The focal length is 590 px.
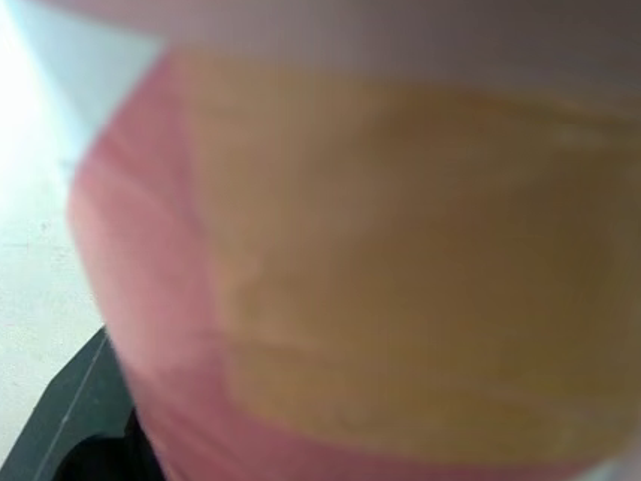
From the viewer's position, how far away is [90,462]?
0.219 feet

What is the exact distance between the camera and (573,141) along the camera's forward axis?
1.50 inches

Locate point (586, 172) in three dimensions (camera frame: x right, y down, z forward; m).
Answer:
(0.018, -0.005, 0.039)

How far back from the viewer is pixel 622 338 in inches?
1.70

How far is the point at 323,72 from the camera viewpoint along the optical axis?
38mm

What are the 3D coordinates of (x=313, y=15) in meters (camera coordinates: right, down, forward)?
(0.000, -0.015, 0.037)

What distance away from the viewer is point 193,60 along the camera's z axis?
0.042 meters

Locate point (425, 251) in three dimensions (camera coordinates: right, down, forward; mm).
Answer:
(7, 1, 39)

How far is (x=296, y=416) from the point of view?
0.046 m

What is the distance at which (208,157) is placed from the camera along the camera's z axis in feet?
0.140

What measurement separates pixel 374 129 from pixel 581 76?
14mm

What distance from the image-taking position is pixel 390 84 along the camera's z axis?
0.037m

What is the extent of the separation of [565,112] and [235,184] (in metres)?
0.023

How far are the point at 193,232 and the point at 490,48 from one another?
0.025m

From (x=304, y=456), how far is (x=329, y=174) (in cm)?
2.3

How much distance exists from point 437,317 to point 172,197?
0.071 feet

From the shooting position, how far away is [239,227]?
0.043 metres
